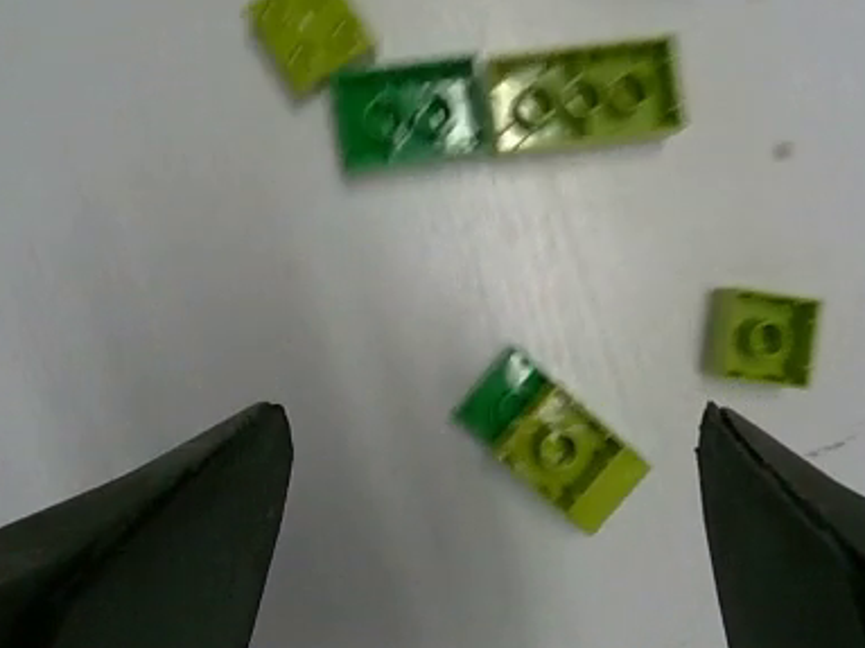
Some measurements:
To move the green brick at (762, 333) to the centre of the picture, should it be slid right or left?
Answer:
left
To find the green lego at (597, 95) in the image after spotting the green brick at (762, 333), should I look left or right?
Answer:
left
